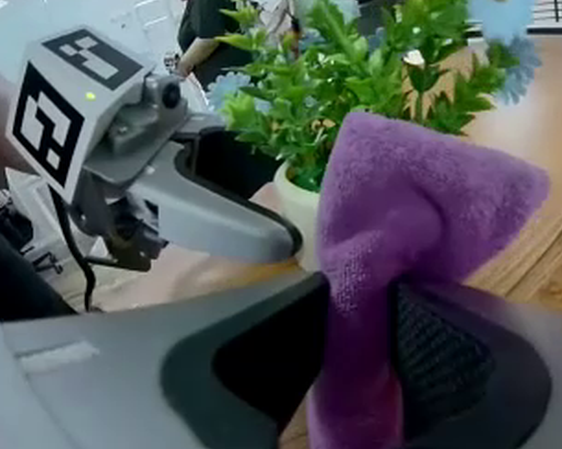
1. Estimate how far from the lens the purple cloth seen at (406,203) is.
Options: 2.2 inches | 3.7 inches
3.7 inches
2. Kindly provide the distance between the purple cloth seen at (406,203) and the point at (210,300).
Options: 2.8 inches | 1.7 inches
2.8 inches
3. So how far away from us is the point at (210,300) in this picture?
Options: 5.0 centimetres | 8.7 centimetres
8.7 centimetres
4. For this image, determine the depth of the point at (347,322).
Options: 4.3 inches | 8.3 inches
4.3 inches
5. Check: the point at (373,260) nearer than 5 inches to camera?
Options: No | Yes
Yes
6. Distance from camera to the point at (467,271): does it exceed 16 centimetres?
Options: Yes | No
No
